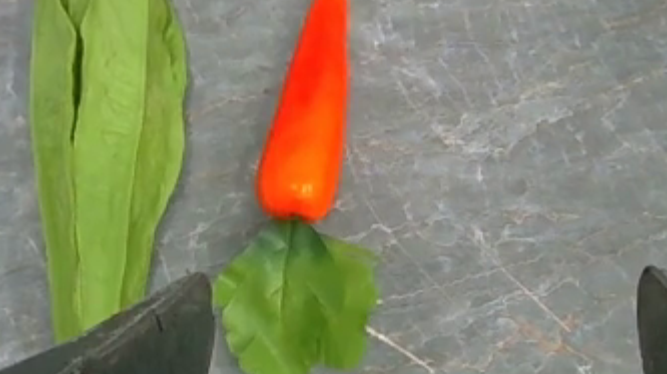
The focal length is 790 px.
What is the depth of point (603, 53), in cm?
56.4
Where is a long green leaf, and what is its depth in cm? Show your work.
Location: (103, 103)
Opposite edges: (28, 119), (185, 116)
Apparent size = sqrt((185 - 28)^2 + (119 - 116)^2) = 157 px
Physical size: about 7.9 cm
Distance from the camera = focal length * physical size / apparent size = 790 * 7.9 / 157 = 39.8 cm
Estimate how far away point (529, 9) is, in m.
0.56
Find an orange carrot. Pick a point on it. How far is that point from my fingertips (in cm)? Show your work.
Where the fingertips would meet: at (422, 296), depth: about 14.9 cm
Orange carrot: at (307, 109), depth: about 44.6 cm
Ahead = object depth - fingertip depth = 44.6 - 14.9 = 29.7 cm
Right of the fingertips: about -7.0 cm
Down from the fingertips: about -6.8 cm
Straight-line distance = sqrt(ahead^2 + right^2 + down^2) = sqrt(29.7^2 + (-7.0)^2 + (-6.8)^2) = 31.3 cm
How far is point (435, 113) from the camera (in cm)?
51.0
